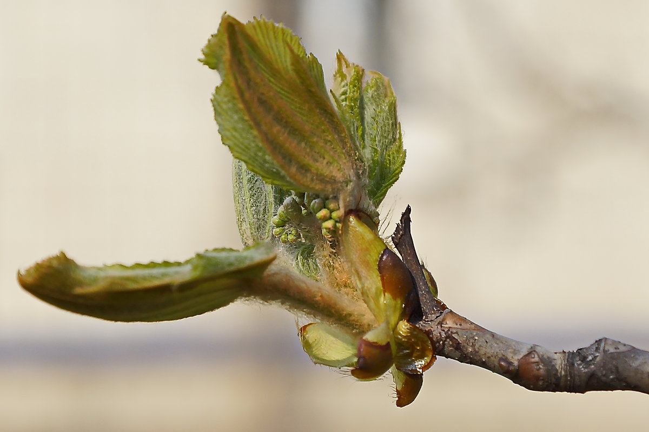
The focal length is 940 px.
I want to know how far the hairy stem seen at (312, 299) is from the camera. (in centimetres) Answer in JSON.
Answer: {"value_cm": 15.6}
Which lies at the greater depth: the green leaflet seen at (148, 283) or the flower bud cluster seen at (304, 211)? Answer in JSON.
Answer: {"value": "flower bud cluster"}
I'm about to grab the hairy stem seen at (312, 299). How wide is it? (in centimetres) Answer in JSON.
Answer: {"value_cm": 0.6}
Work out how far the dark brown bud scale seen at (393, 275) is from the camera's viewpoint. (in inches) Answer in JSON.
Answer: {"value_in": 6.1}
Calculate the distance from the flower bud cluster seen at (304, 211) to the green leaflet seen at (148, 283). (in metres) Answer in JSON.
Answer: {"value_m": 0.034}
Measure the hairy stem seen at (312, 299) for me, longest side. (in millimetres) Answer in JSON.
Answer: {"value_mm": 21}
